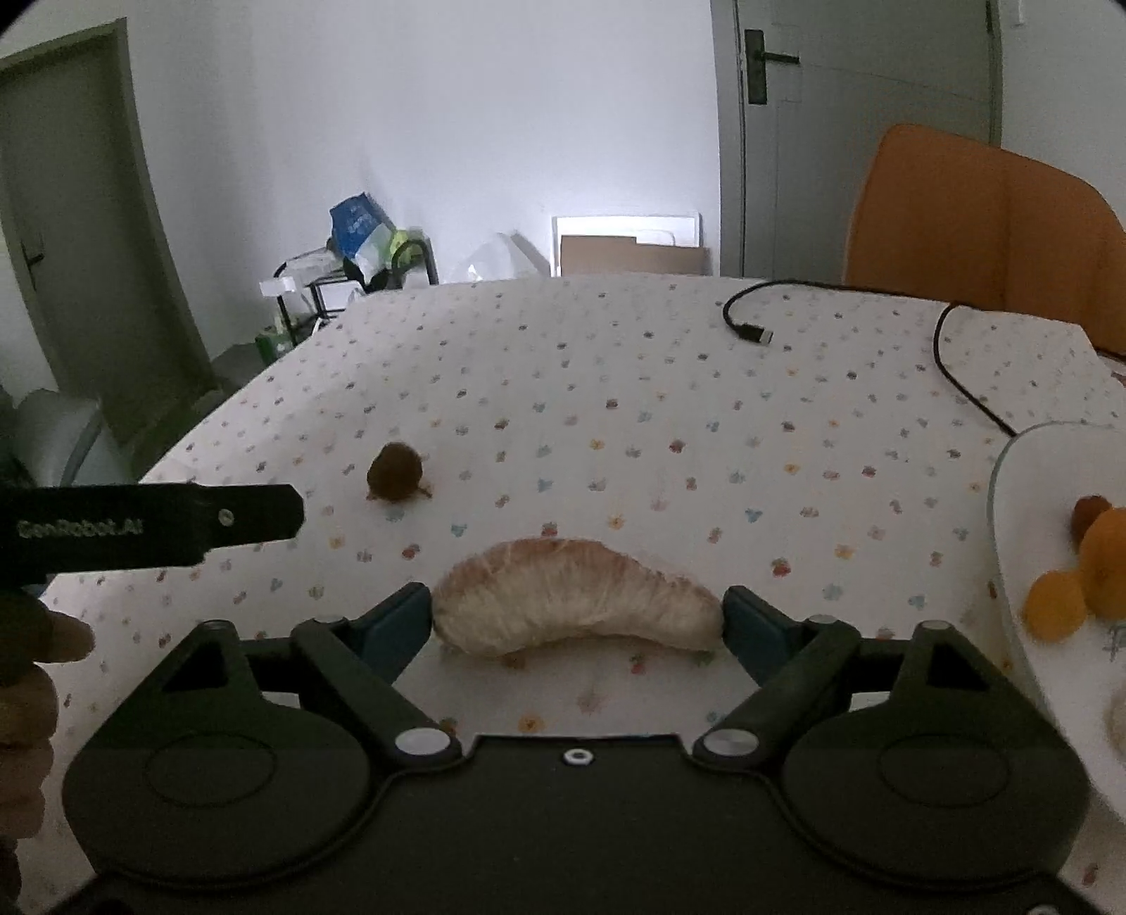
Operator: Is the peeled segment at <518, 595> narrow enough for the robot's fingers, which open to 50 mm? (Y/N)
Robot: Y
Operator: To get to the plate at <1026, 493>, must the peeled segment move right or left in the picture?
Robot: right
